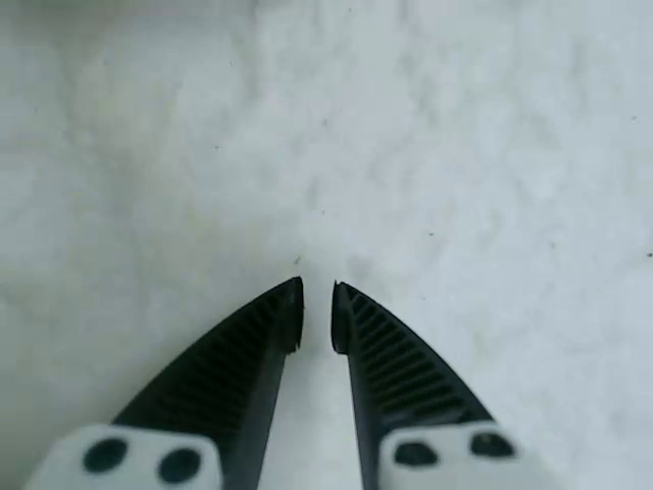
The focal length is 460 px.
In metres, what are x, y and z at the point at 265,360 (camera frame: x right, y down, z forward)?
(-0.016, 0.026, 0.104)

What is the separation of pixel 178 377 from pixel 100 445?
0.022 m

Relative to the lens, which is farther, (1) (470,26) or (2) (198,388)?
(1) (470,26)

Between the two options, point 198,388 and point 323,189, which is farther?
point 323,189

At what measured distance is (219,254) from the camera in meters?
0.144

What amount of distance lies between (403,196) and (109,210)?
92 mm

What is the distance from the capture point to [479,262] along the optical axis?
5.97 inches

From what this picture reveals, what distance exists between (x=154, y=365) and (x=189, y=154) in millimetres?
66

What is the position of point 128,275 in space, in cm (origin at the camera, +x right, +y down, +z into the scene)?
(-6.3, 0.9, 14.1)

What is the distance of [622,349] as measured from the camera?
6.12 inches

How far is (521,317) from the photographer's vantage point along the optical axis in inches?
6.06

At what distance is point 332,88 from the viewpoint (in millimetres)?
152

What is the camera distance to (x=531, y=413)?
15.1cm

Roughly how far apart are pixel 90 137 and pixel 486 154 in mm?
126

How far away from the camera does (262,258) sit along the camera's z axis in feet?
0.479

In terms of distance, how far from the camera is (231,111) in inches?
5.80

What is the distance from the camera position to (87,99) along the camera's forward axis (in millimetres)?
142

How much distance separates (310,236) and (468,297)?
0.184ft

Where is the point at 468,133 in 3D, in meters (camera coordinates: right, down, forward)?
(0.045, -0.038, 0.156)

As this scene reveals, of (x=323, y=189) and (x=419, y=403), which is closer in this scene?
(x=419, y=403)

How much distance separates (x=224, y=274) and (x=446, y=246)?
7.3 cm
